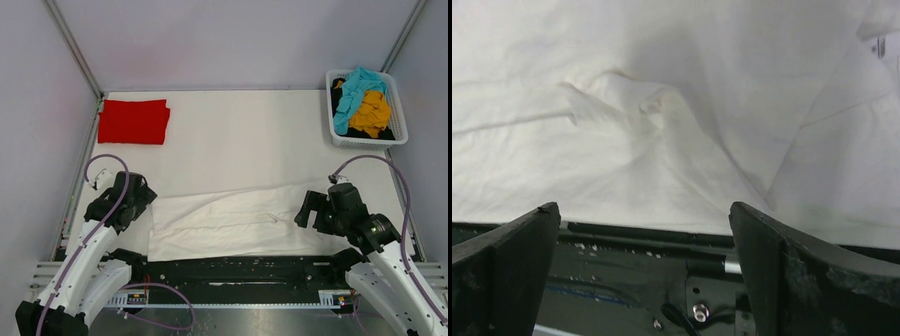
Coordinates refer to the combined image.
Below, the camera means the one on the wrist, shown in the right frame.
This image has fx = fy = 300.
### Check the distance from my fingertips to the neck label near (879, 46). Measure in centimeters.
16.5 centimeters.

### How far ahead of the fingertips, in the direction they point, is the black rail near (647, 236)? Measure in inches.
1.9 inches.

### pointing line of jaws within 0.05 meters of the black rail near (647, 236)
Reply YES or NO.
NO.

